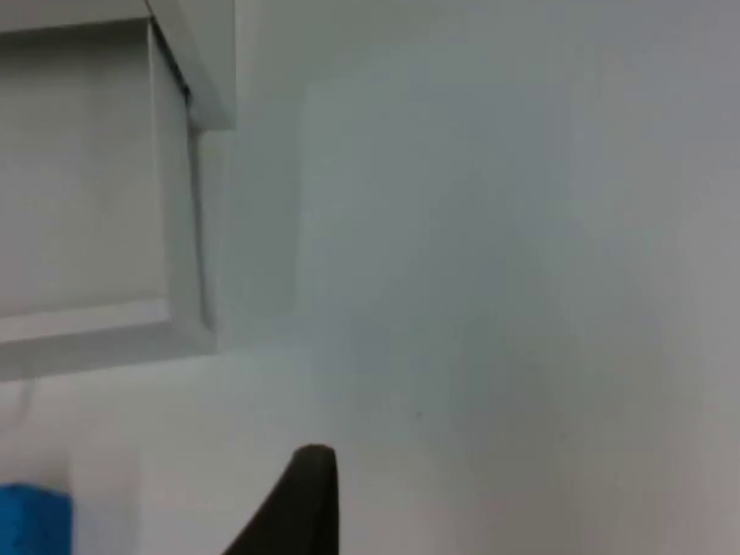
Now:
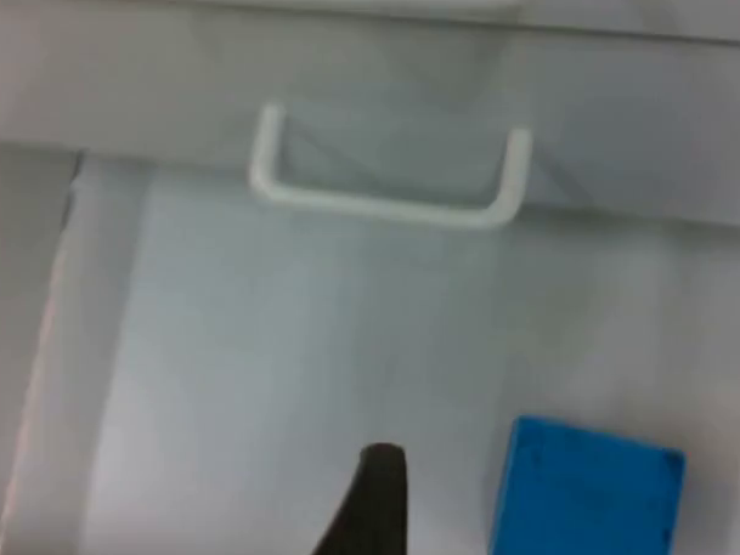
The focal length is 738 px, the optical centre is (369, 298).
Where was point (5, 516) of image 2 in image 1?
out of view
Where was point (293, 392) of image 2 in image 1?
out of view
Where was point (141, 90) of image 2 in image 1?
out of view
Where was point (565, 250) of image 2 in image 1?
[36, 104]
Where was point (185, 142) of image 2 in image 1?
out of view
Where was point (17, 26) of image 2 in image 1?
out of view
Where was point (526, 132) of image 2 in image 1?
out of view
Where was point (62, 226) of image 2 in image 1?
out of view
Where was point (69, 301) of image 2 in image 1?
out of view
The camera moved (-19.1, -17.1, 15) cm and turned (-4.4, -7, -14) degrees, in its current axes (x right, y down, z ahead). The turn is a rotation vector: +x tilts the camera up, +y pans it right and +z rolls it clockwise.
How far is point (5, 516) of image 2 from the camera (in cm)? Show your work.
Same point in image 1: out of view, so can't triangulate
Depth ≈ 30.8 cm
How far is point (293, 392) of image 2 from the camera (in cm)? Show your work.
Same point in image 1: out of view, so can't triangulate
Depth ≈ 31.4 cm
